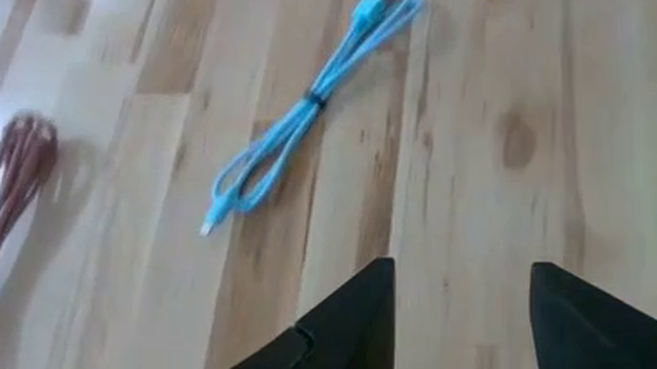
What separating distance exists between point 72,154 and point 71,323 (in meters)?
0.104

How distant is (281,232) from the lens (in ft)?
0.982

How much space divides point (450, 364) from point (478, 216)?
76 mm

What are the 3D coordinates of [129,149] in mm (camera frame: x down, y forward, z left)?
(-21, 346, 116)

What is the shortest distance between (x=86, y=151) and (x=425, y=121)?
0.206 m

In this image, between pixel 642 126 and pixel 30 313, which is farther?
pixel 30 313

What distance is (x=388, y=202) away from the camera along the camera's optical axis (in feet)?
0.950

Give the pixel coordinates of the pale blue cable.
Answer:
(313, 101)

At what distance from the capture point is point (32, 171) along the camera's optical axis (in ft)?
1.135

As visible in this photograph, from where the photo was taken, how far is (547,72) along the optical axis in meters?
0.294

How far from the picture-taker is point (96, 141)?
35.5 centimetres

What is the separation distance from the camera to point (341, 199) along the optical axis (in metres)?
0.298

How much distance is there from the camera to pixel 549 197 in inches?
10.52

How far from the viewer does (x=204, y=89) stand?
349mm

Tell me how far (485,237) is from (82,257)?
22.4 centimetres

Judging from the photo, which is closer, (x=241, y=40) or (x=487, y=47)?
(x=487, y=47)

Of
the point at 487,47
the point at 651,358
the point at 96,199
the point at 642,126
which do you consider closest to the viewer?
the point at 651,358

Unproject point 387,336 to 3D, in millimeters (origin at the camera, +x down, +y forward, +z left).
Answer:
(26, 90, -10)
